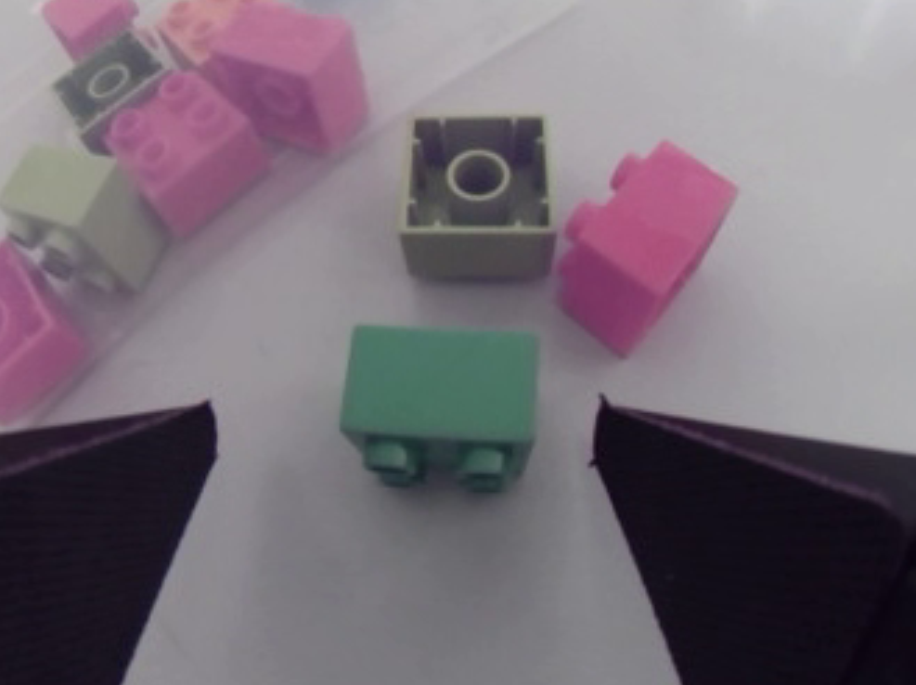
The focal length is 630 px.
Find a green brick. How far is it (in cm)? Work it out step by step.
Location: (444, 396)
Opposite edges: (340, 403), (535, 413)
Apparent size = sqrt((535 - 340)^2 + (413 - 403)^2) = 195 px
Actual size: about 3.1 cm
Distance from the camera = focal length * actual size / apparent size = 630 * 3.1 / 195 = 10.0 cm
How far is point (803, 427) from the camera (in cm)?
11.5
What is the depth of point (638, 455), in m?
0.087
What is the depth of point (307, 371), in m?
0.137
